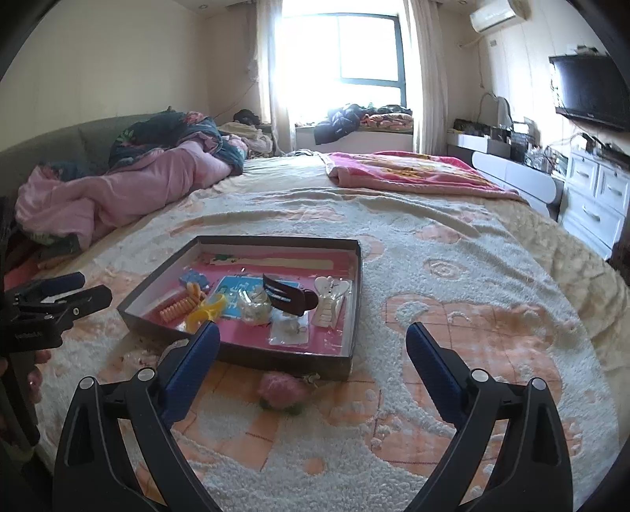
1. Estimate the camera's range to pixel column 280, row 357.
Approx. 19.7 cm.
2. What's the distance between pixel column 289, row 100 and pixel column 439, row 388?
Approx. 285.7 cm.
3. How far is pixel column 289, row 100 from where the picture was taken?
Approx. 226.8 cm.
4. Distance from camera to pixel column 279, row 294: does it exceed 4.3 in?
Yes.
